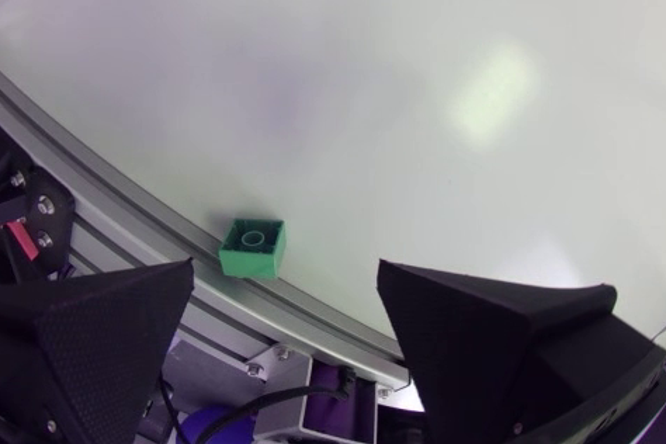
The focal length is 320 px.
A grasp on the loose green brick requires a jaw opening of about 0.03 metres.
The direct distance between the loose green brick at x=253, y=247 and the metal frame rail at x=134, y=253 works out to 0.07 metres.
